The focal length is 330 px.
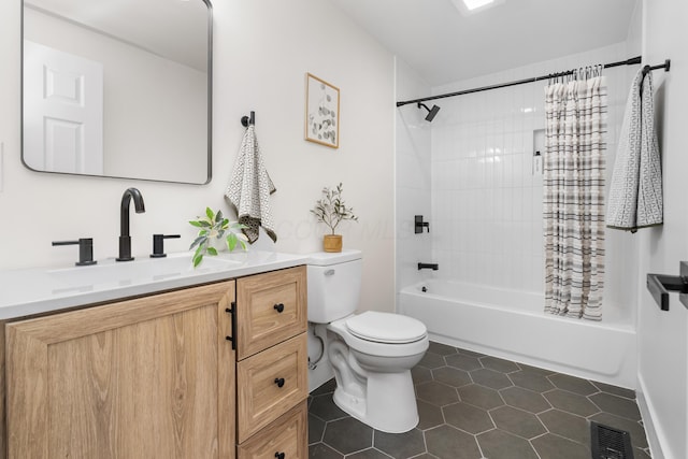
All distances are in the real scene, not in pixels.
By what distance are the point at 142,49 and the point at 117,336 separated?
1094 mm

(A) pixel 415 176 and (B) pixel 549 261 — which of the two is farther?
(A) pixel 415 176

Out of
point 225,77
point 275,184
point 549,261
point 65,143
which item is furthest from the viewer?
point 549,261

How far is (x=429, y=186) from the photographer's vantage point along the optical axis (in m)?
3.52

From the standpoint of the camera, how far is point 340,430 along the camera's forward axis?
66.9 inches

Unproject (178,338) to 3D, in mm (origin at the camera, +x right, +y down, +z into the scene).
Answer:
(-433, 285, 877)

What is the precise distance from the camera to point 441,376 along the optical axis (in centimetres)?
224

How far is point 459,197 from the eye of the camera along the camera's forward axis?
340cm

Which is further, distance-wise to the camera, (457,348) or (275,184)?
(457,348)

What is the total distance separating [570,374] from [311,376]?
5.74ft

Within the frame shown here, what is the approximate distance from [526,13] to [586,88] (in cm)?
66

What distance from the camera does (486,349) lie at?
2607mm

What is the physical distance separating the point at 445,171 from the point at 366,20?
5.50 feet

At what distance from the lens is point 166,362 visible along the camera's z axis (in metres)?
0.85

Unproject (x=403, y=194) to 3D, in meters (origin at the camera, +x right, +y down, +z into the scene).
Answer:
(0.54, -0.32, 3.01)

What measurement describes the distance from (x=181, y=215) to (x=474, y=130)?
2.90m

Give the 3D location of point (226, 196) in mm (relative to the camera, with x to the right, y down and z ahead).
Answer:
(-546, -155, 1550)

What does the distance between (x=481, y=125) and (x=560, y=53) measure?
809 millimetres

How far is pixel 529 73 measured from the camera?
3.03 meters

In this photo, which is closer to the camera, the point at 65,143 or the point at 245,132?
the point at 65,143

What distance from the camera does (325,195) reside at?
215cm

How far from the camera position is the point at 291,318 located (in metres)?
1.24

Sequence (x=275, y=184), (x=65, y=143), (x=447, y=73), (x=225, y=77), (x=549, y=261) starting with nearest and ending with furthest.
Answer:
(x=65, y=143)
(x=225, y=77)
(x=275, y=184)
(x=549, y=261)
(x=447, y=73)
